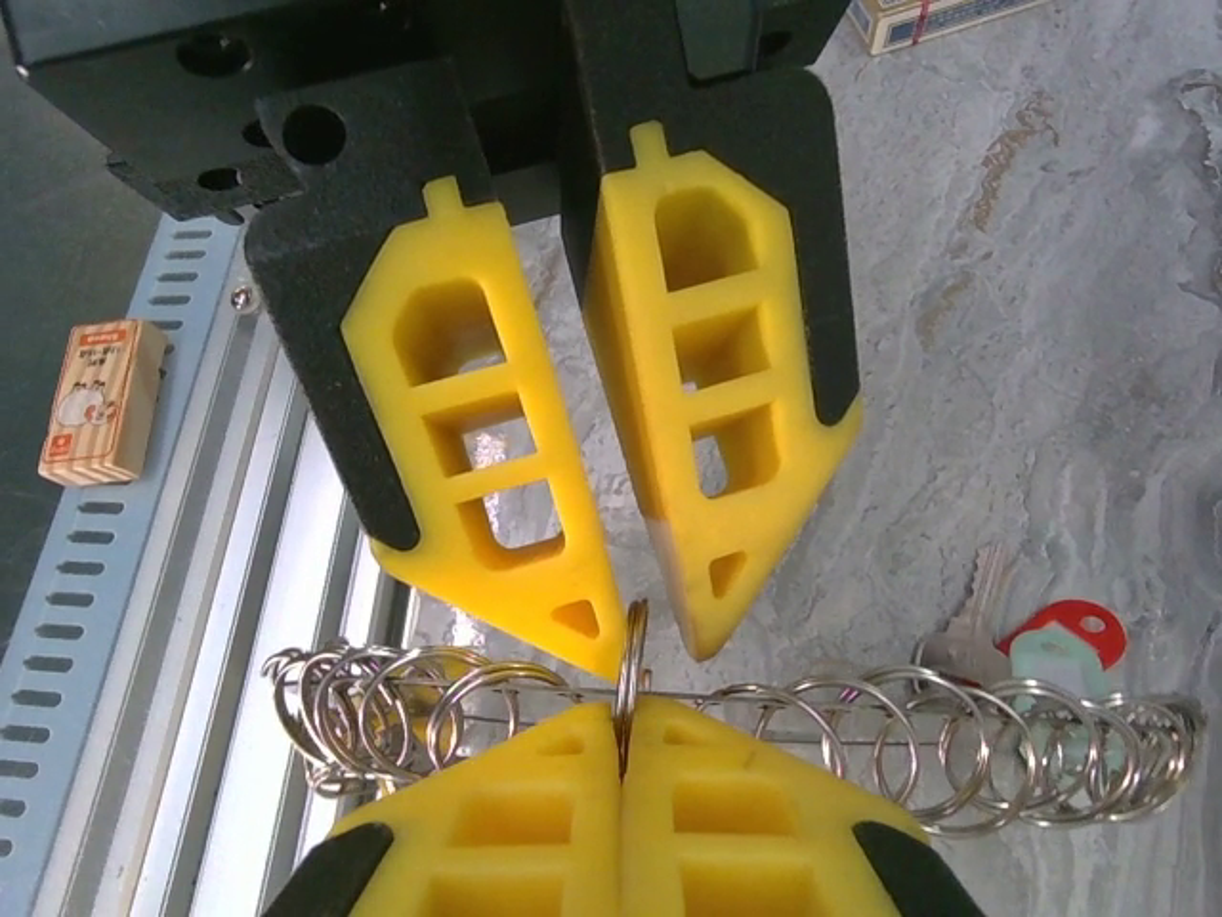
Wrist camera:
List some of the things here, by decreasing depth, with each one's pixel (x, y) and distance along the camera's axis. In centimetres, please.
1. small cardboard box: [107, 388]; 26.4 cm
2. silver key: [965, 650]; 21.6 cm

